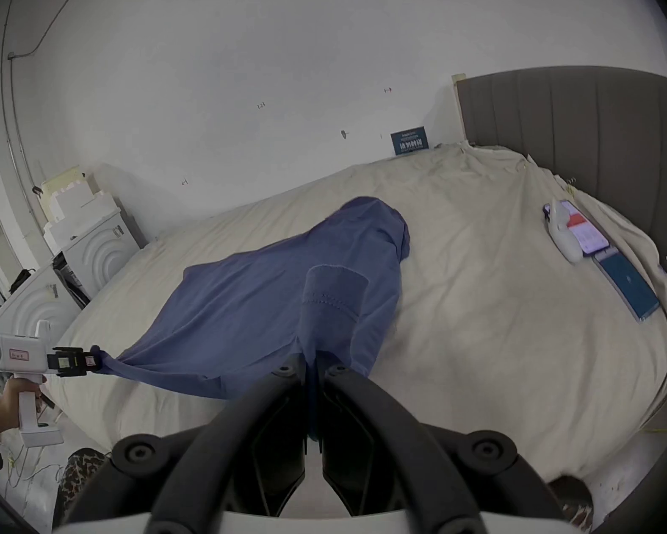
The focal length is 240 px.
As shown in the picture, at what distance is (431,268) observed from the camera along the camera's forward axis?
384mm

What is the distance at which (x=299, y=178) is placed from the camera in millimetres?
1193

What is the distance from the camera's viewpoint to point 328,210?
0.710 metres

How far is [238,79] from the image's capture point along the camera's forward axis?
885mm

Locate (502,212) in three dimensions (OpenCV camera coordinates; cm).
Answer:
(35.2, -10.6, 41.4)

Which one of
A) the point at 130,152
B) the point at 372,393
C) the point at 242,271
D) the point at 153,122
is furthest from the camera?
the point at 130,152

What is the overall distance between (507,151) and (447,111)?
21.68 inches

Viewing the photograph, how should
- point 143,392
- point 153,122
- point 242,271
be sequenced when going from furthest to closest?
point 153,122
point 242,271
point 143,392

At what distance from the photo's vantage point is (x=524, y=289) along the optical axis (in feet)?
0.911

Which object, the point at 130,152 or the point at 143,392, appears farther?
the point at 130,152

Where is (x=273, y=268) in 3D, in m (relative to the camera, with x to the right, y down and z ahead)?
(-0.130, 0.005, 0.513)

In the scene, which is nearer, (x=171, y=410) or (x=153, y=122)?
(x=171, y=410)

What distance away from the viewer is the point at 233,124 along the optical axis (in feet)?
3.371

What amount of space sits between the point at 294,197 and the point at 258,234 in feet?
1.014

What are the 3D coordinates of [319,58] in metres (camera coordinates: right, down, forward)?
(-0.048, -0.961, 0.835)

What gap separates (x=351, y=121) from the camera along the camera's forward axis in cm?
101.7

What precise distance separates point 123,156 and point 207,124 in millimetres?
759

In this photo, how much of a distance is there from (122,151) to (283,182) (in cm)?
120.7

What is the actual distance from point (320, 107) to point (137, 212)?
147.7cm

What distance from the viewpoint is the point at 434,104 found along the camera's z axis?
36.62 inches

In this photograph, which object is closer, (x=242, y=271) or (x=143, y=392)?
(x=143, y=392)

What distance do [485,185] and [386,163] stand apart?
53.8 centimetres

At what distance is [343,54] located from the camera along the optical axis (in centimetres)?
82.2
